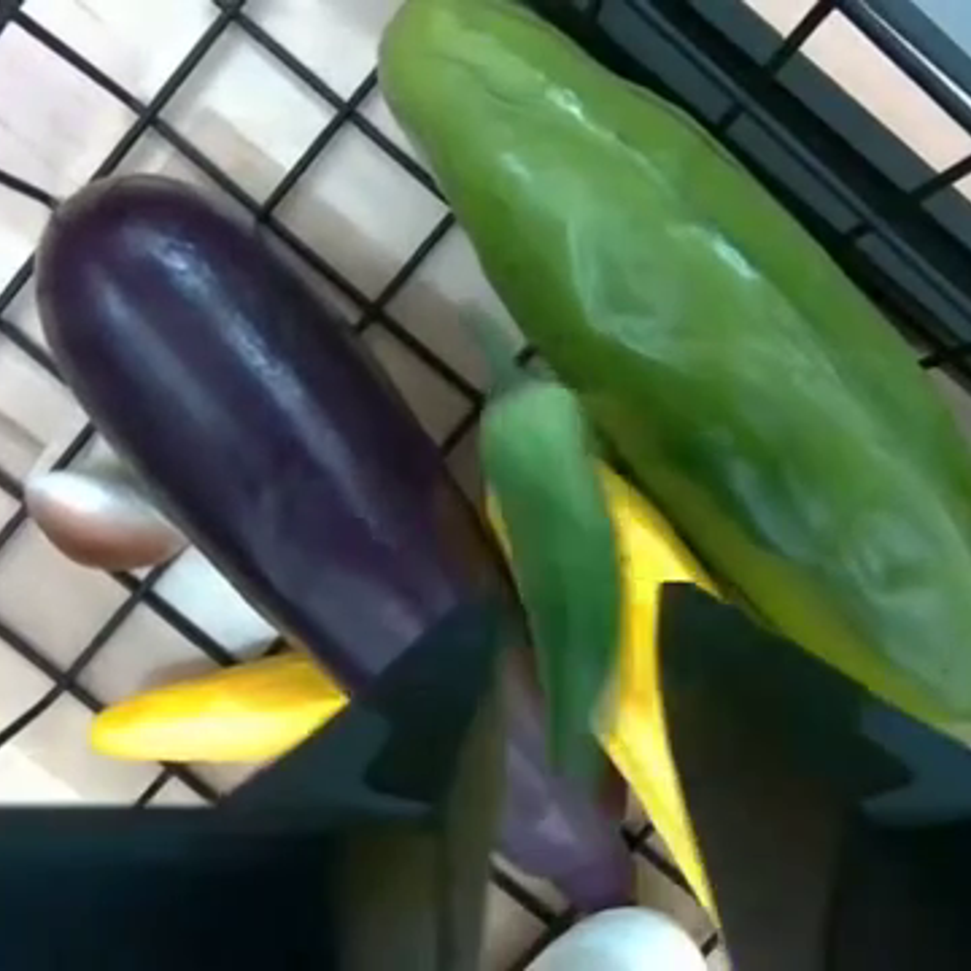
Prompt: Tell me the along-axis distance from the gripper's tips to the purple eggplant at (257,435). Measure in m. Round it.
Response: Looks like 0.04 m.

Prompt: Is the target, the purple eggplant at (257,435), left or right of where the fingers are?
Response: My answer: left.

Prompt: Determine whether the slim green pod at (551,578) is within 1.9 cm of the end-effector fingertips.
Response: no

